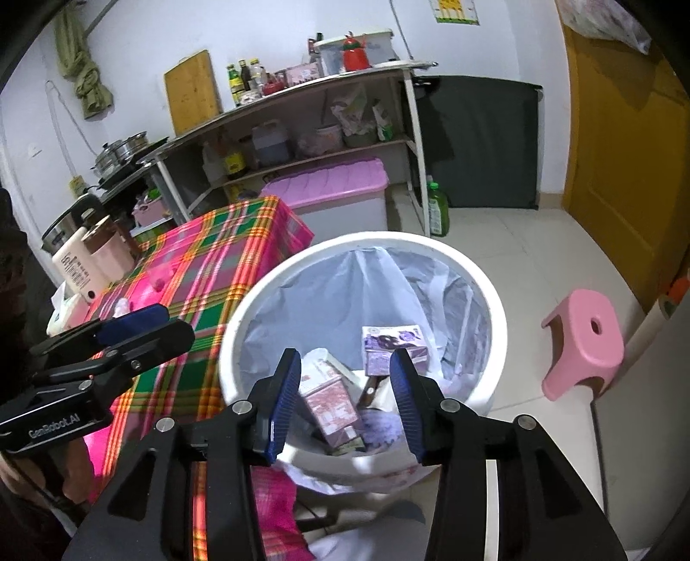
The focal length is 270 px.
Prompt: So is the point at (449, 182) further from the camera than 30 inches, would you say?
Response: Yep.

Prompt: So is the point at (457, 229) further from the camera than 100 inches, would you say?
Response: Nope.

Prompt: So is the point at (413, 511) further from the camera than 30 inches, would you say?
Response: Nope.

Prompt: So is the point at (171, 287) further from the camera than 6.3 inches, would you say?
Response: Yep.

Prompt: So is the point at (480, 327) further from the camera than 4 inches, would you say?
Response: Yep.

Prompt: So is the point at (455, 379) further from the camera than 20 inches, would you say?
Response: Nope.

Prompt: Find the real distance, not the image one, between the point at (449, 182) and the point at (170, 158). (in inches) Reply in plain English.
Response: The direct distance between the point at (449, 182) and the point at (170, 158) works out to 50.4 inches.

